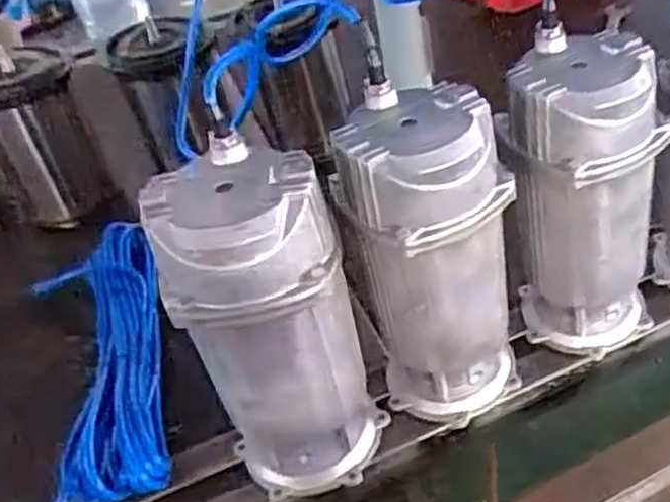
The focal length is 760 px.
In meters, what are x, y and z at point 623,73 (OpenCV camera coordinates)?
(0.237, -0.147, 0.600)

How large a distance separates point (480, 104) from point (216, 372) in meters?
0.289

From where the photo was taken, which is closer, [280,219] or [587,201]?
[280,219]

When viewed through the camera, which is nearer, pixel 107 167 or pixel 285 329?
pixel 285 329

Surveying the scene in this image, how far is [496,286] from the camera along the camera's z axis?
0.656m

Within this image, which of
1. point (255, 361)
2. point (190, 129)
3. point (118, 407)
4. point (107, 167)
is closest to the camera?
point (255, 361)

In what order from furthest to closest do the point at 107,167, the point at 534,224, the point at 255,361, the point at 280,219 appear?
the point at 107,167 > the point at 534,224 > the point at 255,361 > the point at 280,219

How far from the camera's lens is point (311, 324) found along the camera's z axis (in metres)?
0.559

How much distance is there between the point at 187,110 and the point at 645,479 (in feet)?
2.497

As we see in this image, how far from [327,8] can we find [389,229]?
301 millimetres

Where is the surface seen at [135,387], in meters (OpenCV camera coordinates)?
(-0.191, 0.133, 0.797)

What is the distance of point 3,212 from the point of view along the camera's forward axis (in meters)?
1.188

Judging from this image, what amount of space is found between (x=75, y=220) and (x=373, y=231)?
678 millimetres

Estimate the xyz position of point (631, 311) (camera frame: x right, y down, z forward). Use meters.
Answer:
(0.305, 0.063, 0.752)

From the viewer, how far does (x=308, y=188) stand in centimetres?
54.8

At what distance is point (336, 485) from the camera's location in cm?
69.7

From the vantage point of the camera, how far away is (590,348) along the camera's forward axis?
2.437 ft

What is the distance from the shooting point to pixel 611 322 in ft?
2.449

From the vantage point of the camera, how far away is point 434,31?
151.9 cm

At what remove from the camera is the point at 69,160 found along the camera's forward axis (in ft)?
4.296

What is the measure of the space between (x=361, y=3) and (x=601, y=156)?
486 millimetres

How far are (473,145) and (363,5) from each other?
49.6 centimetres

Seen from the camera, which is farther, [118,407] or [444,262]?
[118,407]
